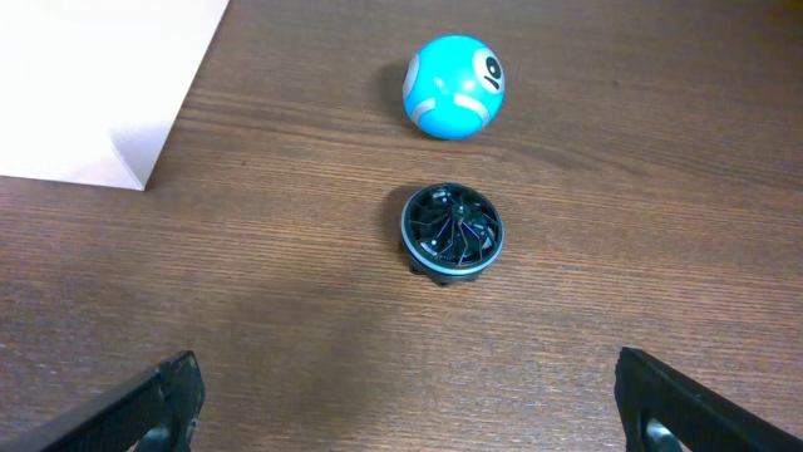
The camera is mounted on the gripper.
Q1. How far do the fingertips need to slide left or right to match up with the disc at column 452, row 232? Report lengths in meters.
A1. It's 0.026 m to the right.

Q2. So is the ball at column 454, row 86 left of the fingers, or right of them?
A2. From what I can see, right.

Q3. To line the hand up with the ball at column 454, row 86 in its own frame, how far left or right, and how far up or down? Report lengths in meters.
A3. It's 0.030 m to the right and 0.048 m up.

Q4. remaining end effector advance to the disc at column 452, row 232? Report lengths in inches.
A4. About 4.4 in.

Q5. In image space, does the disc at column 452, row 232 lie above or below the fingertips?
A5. The disc at column 452, row 232 appears above the fingertips in the photo.

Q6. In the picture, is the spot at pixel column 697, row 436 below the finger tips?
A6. Yes.

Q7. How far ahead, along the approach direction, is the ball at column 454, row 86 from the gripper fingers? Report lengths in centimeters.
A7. About 16.3 cm along the axis.

